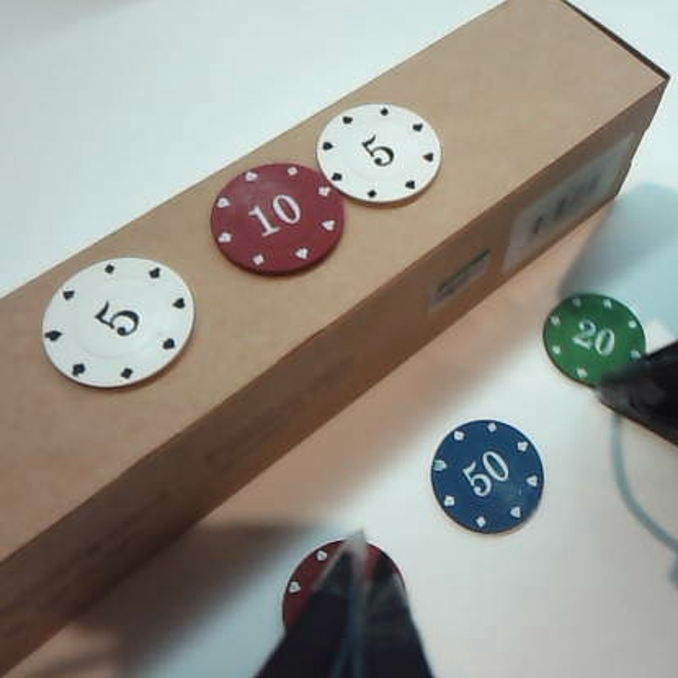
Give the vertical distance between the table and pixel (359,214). About 6.6 cm
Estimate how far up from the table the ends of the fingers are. About 15.0 cm
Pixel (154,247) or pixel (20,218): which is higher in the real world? Pixel (154,247)
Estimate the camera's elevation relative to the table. About 25.2 cm
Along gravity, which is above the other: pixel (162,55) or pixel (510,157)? Pixel (510,157)
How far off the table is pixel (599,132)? About 6.4 cm
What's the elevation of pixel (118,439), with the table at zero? About 6.6 cm
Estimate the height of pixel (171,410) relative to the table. About 6.6 cm
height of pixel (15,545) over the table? About 6.6 cm
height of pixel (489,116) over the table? About 6.6 cm
